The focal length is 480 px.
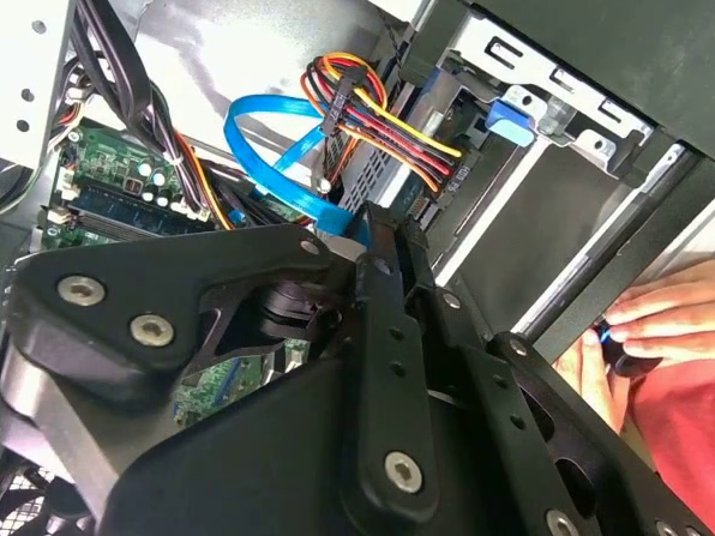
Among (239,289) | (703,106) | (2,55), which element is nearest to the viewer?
(239,289)

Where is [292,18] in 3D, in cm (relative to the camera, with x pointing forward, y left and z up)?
(27.9, 3.9, 14.8)

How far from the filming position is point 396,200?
19.0cm

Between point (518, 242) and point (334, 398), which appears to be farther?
point (518, 242)

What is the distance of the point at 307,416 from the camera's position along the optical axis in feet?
0.24

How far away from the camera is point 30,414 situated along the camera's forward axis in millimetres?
69

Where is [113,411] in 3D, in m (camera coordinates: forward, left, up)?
(0.066, 0.034, -0.020)

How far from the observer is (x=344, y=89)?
16.2 cm

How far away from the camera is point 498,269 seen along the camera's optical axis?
269 millimetres

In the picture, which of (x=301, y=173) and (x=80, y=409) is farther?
(x=301, y=173)

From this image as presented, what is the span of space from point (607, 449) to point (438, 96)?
0.14 m

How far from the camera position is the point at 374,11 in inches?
11.12

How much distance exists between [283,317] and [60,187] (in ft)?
0.85

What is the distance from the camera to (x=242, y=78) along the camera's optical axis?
0.29 meters

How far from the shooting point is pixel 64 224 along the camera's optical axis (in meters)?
0.31

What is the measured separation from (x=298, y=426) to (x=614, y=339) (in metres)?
0.43

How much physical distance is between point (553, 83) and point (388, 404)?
12.5 centimetres
